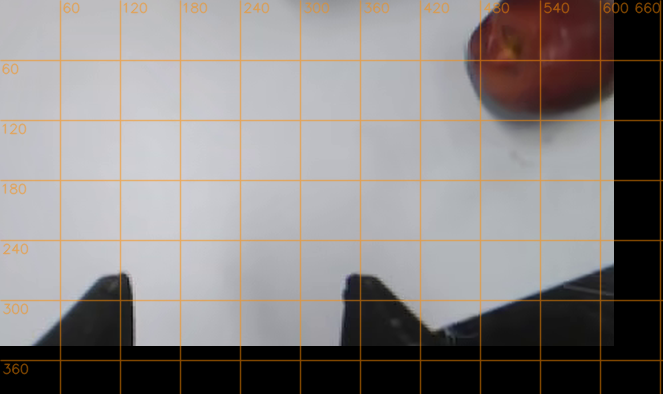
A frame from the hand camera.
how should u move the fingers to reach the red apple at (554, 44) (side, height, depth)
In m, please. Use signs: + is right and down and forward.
(0.165, 0.000, 0.232)
